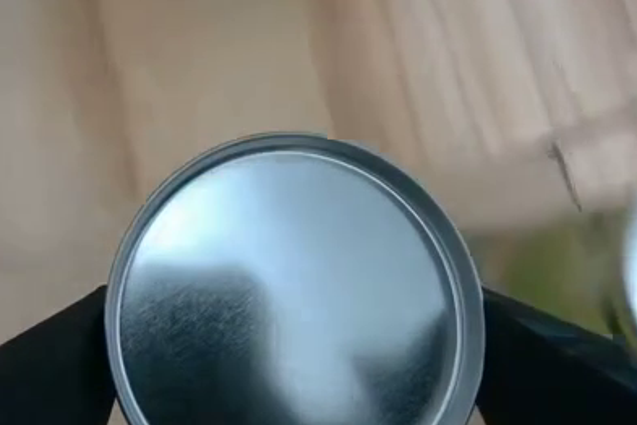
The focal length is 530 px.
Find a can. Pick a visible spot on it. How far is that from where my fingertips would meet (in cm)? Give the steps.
Where the fingertips would meet: pixel (297, 305), depth ≈ 10.9 cm
Can: pixel (294, 299), depth ≈ 9.5 cm
Forward = object depth − fingertip depth = 9.5 − 10.9 = -1.4 cm
Right of the fingertips ≈ -0.2 cm
Down from the fingertips ≈ -0.3 cm
Total distance = √(forward² + right² + down²) = √((-1.4)² + (-0.2)² + (-0.3)²) = 1.4 cm
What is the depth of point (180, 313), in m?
0.091
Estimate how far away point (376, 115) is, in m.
0.300
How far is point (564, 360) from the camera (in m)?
0.074
